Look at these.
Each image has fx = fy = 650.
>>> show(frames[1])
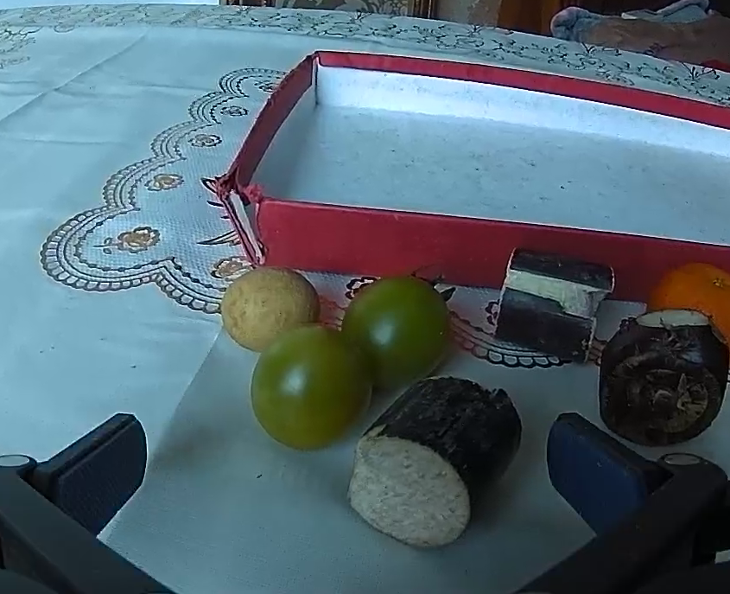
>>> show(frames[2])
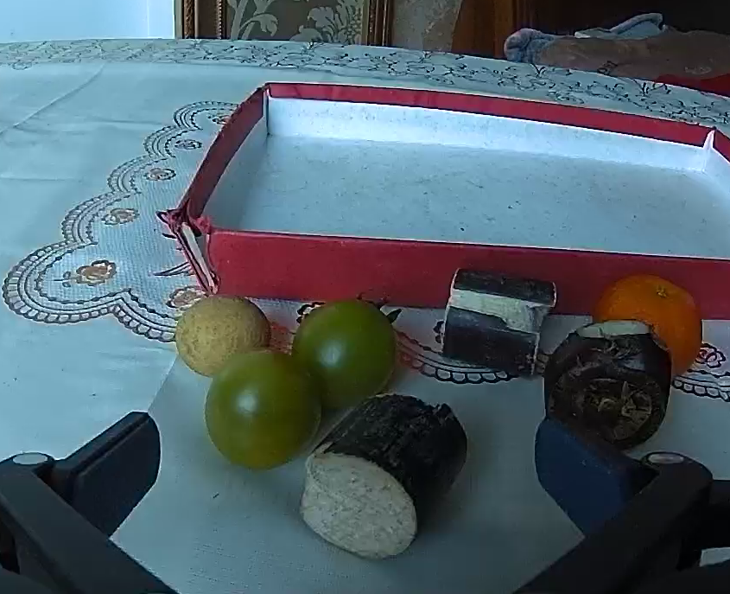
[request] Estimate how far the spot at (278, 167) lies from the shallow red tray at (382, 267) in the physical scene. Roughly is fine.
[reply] 0.15 m
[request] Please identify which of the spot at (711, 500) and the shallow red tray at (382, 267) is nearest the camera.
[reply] The spot at (711, 500)
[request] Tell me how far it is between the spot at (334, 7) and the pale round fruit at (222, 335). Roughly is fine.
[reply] 0.96 m
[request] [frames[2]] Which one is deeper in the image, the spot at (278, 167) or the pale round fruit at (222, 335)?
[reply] The spot at (278, 167)
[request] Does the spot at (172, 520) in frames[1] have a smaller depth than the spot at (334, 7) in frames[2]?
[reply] Yes
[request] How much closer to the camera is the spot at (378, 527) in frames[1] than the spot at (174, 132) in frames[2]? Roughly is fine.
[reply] 0.25 m
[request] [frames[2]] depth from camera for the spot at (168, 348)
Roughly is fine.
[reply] 0.22 m
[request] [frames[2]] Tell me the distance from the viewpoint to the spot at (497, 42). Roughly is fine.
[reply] 1.21 m
